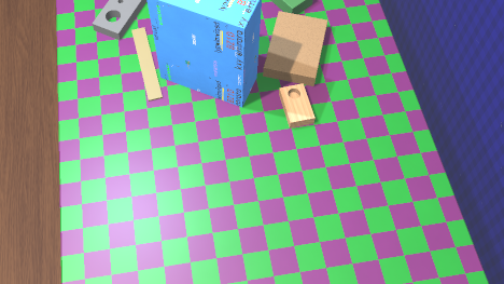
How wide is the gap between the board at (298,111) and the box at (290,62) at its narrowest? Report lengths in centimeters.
0.8
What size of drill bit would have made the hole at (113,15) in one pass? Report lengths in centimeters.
2.4
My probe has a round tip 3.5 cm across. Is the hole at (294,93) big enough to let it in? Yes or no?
no
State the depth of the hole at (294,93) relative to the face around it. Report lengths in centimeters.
1.0
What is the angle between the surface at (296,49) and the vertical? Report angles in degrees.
90
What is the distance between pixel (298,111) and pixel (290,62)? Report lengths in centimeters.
8.2
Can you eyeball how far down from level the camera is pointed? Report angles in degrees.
63
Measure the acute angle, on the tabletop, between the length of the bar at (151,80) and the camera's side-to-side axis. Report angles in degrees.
73
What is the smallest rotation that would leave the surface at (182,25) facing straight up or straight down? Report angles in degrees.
90
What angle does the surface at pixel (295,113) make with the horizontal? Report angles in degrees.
1
